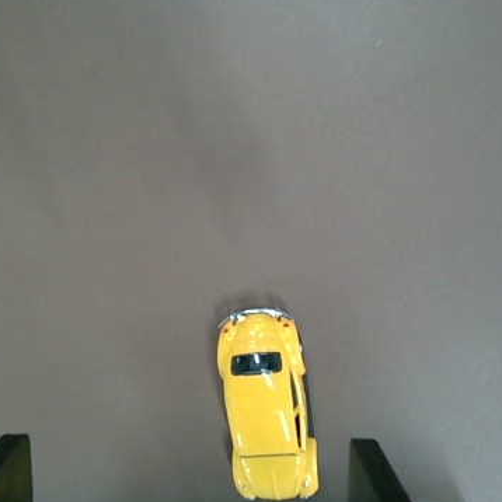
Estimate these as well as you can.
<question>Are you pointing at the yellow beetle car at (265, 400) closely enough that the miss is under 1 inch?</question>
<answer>Nope.</answer>
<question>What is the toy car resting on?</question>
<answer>A plain grey surface</answer>
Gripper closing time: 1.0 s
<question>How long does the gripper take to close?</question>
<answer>The gripper takes 1.0 s to close.</answer>
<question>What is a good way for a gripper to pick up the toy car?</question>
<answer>Gently grip its two long sides</answer>
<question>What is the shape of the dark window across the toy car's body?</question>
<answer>A rounded rectangle</answer>
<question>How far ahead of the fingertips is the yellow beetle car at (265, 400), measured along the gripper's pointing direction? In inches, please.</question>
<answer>Roughly 4.1 inches.</answer>
